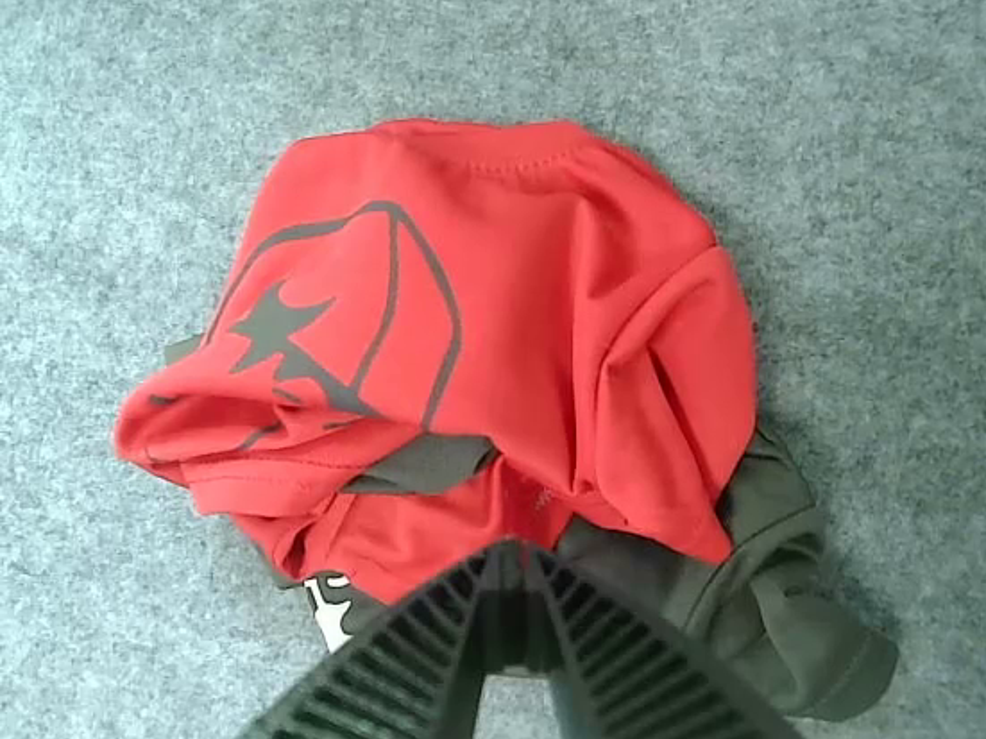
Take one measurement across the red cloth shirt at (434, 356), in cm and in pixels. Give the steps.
Real size ≈ 18.1 cm
Edges: (135, 393), (749, 318)
Apparent size = √((749 - 135)² + (393 - 318)²) = 619 px
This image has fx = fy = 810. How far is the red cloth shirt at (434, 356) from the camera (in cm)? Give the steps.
Distance from the camera = focal length · real size / apparent size = 810 · 18.1 / 619 = 23.7 cm
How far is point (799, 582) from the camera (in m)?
0.26
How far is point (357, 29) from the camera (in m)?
0.31
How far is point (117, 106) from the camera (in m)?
0.32
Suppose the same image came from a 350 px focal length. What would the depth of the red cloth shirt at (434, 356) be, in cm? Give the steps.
Distance from the camera = focal length · real size / apparent size = 350 · 18.1 / 619 = 10.2 cm
